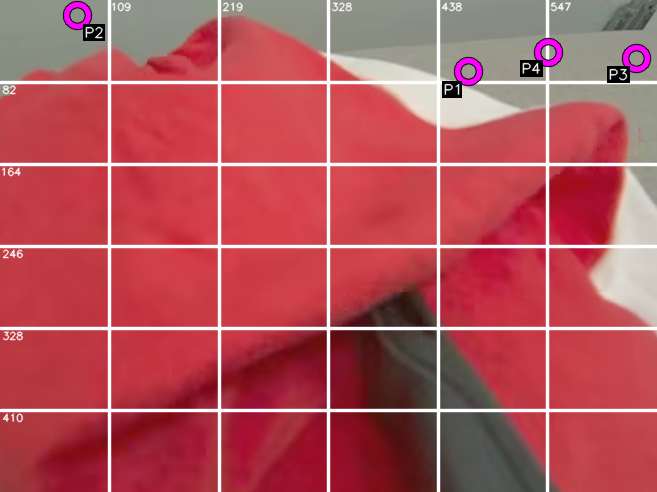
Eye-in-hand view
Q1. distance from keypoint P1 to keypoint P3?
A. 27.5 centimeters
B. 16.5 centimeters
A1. B

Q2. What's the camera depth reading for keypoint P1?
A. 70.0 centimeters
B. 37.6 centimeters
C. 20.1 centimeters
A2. B

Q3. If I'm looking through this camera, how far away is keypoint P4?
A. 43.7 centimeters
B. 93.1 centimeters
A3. A

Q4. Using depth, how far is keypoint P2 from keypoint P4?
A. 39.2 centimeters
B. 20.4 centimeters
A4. A

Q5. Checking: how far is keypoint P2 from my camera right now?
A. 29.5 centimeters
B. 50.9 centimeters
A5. B

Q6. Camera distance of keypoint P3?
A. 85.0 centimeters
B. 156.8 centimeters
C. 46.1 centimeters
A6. C

